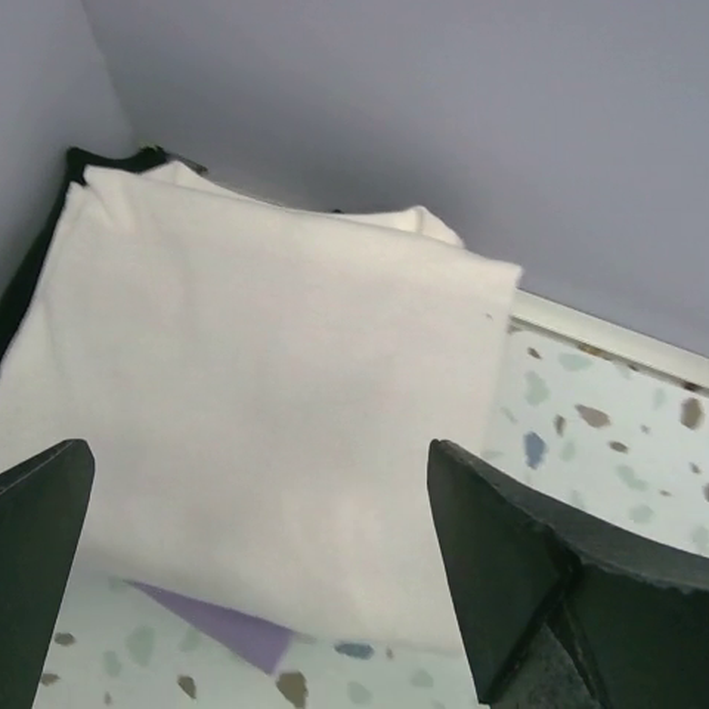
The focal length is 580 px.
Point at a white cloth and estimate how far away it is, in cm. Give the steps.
Position in the image: (257, 362)
Edge pixels: (200, 599), (282, 210)
Apparent size = √((282 - 200)² + (599 - 210)²) = 398 px
Real size ≈ 20.2 cm
Distance = focal length · real size / apparent size = 580 · 20.2 / 398 = 29.4 cm
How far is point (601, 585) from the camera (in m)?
0.069
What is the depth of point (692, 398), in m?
0.352
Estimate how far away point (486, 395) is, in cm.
28.9
